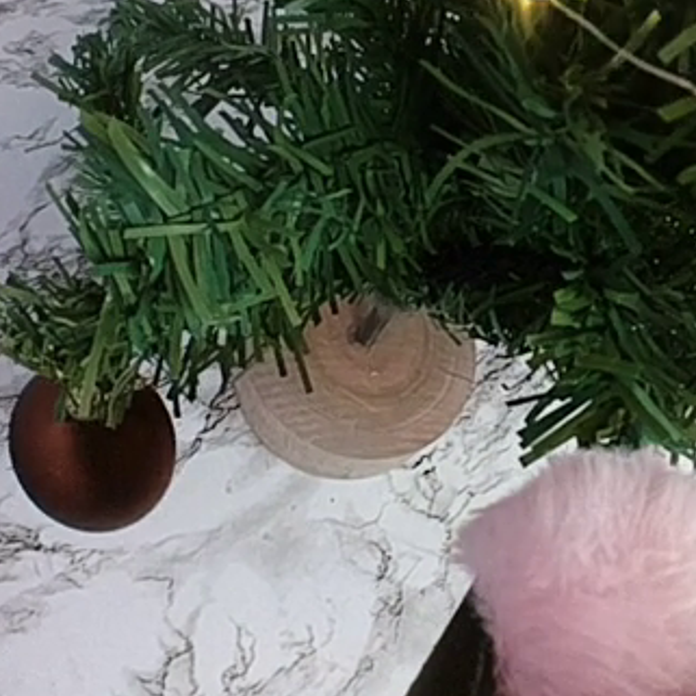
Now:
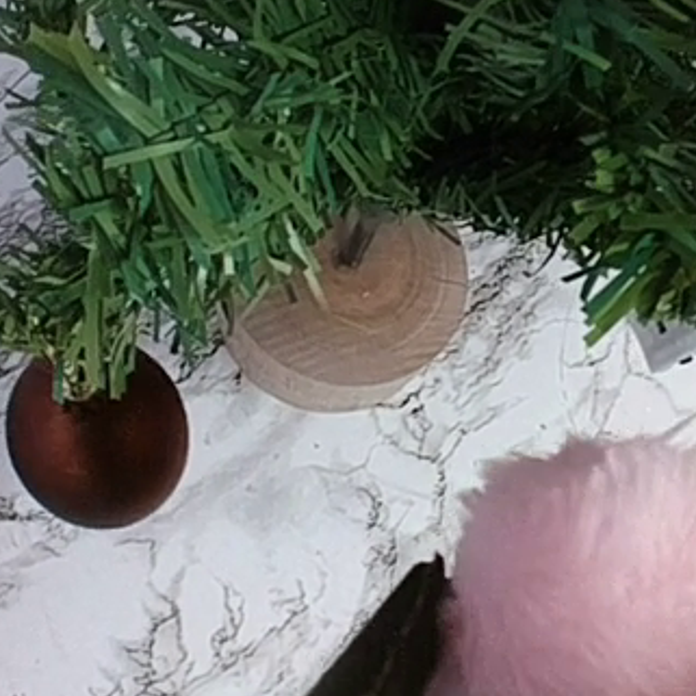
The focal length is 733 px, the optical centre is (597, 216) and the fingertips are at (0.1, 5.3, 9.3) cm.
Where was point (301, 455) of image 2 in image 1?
[317, 508]
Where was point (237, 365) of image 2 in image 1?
[247, 419]
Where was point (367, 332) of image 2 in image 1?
[369, 409]
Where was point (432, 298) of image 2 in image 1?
[437, 387]
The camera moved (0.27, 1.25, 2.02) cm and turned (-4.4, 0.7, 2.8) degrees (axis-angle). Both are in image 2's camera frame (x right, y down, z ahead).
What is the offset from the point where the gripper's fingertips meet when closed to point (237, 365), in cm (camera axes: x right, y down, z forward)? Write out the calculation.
Same point in image 1: (247, 419)
Lens distortion: too large to triangulate
Depth by eye: about 29.3 cm
Right of the camera: about -15.9 cm
Down from the camera: about 6.6 cm
From the fingertips = (right, down, depth) - fingertips = (-15.9, 6.6, 29.3) - (0.1, 5.3, 9.3) = (-16.0, 1.3, 20.0) cm
Would closing now pinch that exact spot? no
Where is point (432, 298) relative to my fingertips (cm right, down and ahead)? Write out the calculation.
Same point in image 1: (437, 387)
Lens distortion: too large to triangulate
Depth by eye: about 30.6 cm
Right of the camera = (x - centre x) * depth / focal length = (432 - 597) * 30.6 / 733 = -6.9 cm
Down from the camera = (y - centre y) * depth / focal length = (298 - 216) * 30.6 / 733 = 3.4 cm
From the fingertips = (right, down, depth) - fingertips = (-6.9, 3.4, 30.6) - (0.1, 5.3, 9.3) = (-7.0, -1.9, 21.3) cm
Would closing now pinch that exact spot? no
